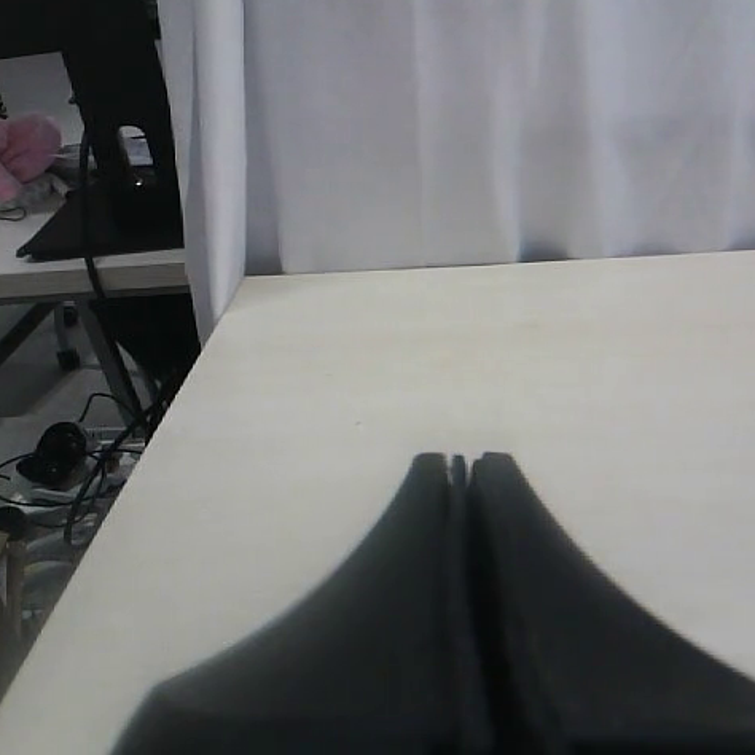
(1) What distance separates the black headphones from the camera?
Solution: about 134.5 cm
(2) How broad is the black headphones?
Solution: about 12.5 cm
